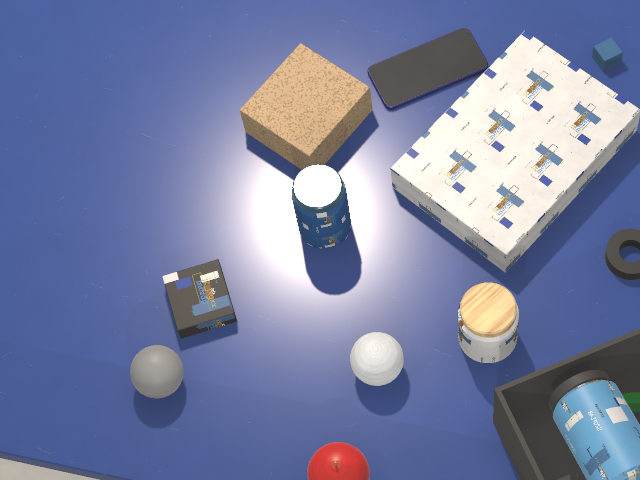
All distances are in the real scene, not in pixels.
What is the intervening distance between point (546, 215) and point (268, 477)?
0.48m

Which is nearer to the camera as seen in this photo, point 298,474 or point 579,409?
point 579,409

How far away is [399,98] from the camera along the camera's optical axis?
210.7 centimetres

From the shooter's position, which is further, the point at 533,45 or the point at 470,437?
the point at 533,45

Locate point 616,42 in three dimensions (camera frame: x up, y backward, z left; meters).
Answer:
(0.272, -2.125, -0.408)

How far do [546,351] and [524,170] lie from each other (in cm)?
23.6

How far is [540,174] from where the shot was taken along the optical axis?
6.513 feet

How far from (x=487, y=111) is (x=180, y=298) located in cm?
47.1

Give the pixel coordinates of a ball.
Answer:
(376, 358)

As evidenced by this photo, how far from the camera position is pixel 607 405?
1771 millimetres

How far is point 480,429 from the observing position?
74.90 inches

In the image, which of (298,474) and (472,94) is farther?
(472,94)

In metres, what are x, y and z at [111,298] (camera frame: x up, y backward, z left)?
(-0.077, -2.024, 0.273)

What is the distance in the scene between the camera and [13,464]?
293.0 cm

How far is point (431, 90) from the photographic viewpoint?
83.03 inches

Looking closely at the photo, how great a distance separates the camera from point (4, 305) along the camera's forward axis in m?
2.03

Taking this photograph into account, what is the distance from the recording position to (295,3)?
7.217 feet

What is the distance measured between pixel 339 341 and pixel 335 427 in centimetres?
11.5

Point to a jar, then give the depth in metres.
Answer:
(598, 426), 1.758 metres
